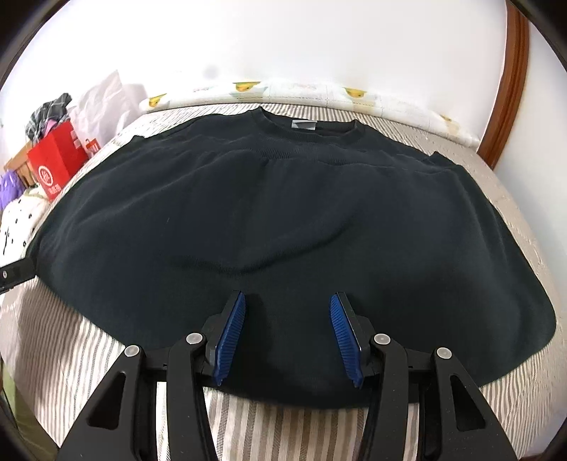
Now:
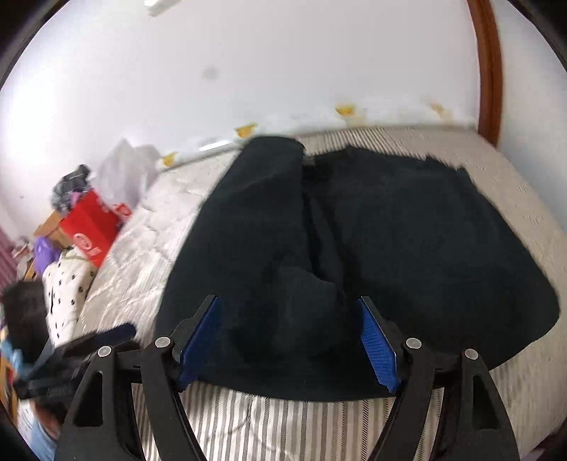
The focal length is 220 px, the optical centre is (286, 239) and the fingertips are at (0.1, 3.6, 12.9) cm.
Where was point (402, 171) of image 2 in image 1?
[409, 159]
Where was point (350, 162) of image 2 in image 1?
[357, 135]
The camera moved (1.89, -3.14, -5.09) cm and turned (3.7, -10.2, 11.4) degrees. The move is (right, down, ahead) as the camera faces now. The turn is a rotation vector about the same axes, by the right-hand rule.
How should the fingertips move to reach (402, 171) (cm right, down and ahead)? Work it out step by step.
In image 1: (409, 159)
Lens distortion: too large to triangulate
Depth by eye ≈ 27.5 cm
Right of the camera ≈ 16.6 cm
Down from the camera ≈ -9.7 cm
From the fingertips = (right, down, depth) - fingertips = (16.6, -9.7, 27.5) - (0.1, 3.6, 12.9) = (16.5, -13.3, 14.6) cm
Between the fingers? no
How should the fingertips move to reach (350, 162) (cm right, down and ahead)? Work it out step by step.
In image 1: (357, 135)
Lens distortion: too large to triangulate
Depth by eye ≈ 31.9 cm
Right of the camera ≈ 10.0 cm
Down from the camera ≈ -12.0 cm
From the fingertips = (right, down, depth) - fingertips = (10.0, -12.0, 31.9) - (0.1, 3.6, 12.9) = (9.9, -15.6, 19.0) cm
Between the fingers? no
